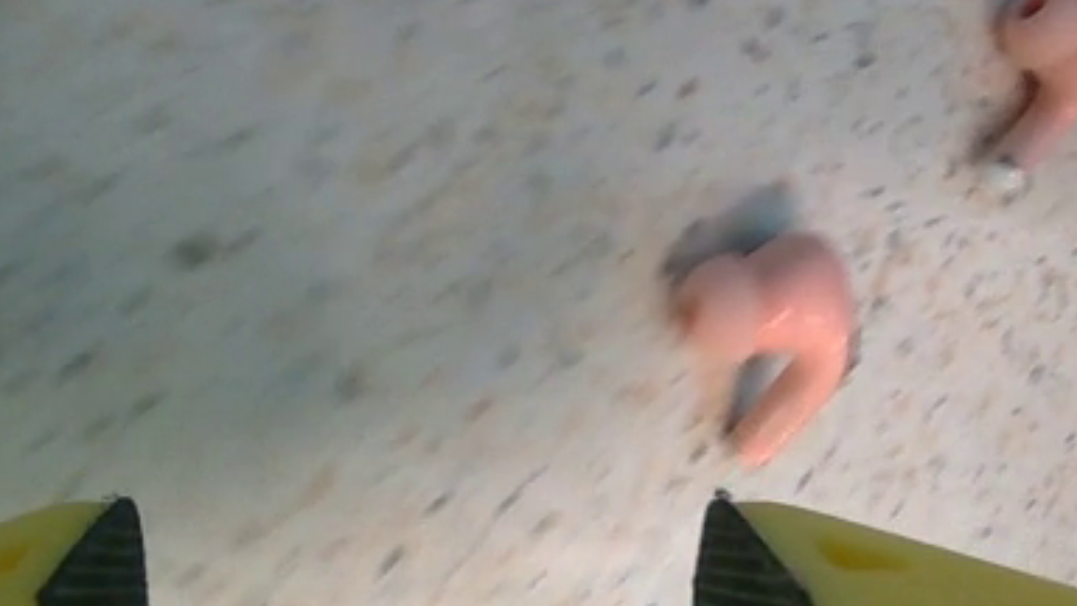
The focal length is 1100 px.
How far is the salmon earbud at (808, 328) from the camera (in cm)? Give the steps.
Physical span ≈ 1.9 cm
Edges: (724, 366), (854, 308)
Span in pixels = √((854 − 724)² + (366 − 308)²) = 142 px
Distance = focal length × physical span ÷ span in pixels = 1100 × 1.9 ÷ 142 = 14.7 cm
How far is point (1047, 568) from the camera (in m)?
0.19
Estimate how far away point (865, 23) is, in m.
0.15
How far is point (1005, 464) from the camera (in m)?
0.18
